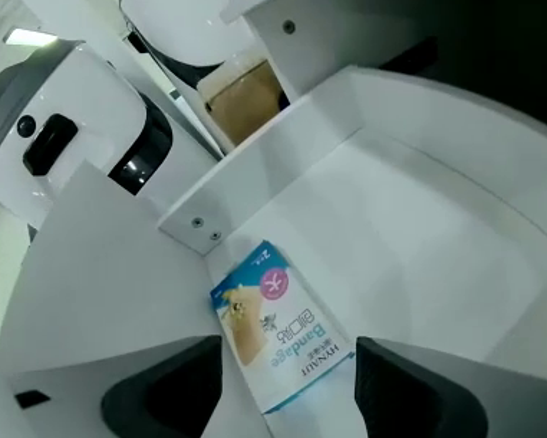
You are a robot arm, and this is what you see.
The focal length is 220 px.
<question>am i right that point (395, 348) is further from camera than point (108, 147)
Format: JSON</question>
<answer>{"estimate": false}</answer>
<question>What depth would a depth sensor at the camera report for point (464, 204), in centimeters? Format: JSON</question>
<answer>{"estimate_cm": 14.9}</answer>
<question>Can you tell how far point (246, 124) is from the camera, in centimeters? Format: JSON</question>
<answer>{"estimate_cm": 33.4}</answer>
